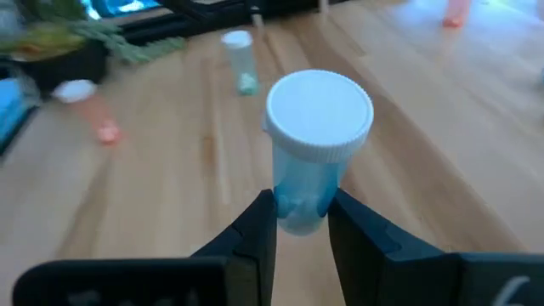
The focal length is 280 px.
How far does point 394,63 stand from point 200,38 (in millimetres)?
290

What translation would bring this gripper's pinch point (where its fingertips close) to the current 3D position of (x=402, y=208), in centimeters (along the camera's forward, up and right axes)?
(7.9, -1.9, 7.5)

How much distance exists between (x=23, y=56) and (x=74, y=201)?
20.8 centimetres

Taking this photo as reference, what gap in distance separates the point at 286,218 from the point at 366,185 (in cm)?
12.1

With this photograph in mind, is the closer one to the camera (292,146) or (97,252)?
(292,146)

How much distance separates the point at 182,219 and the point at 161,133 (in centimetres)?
11.2

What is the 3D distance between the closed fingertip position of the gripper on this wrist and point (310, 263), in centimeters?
8.0

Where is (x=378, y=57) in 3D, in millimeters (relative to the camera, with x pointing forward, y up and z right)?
(321, 112, 118)

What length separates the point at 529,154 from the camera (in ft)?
0.67

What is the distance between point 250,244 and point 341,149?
0.100 feet

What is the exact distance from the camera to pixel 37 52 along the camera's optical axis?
12.21 inches

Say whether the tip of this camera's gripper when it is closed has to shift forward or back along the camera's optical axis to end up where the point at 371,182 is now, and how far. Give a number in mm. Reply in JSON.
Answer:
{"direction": "forward", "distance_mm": 97}

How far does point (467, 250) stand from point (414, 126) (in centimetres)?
11.1

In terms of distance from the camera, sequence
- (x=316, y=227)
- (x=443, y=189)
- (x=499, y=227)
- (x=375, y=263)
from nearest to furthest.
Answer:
(x=375, y=263) → (x=316, y=227) → (x=499, y=227) → (x=443, y=189)

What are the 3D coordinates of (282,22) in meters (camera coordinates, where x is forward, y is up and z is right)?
(0.424, 0.202, 0.007)

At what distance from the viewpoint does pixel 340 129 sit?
63 mm

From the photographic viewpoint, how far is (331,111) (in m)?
0.07

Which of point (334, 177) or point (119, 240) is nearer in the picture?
point (334, 177)

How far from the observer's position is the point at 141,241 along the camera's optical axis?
0.20 metres

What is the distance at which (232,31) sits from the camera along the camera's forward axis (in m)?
0.43

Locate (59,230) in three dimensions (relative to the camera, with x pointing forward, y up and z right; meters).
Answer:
(0.214, -0.061, -0.171)

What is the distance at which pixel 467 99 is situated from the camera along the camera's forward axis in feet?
0.83

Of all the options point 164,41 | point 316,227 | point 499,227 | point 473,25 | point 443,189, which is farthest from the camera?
point 164,41

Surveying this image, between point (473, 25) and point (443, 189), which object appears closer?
point (443, 189)

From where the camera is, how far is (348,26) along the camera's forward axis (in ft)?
1.26

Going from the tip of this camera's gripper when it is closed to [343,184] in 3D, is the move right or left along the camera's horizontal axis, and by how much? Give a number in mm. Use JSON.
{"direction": "right", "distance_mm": 39}

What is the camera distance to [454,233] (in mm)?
172
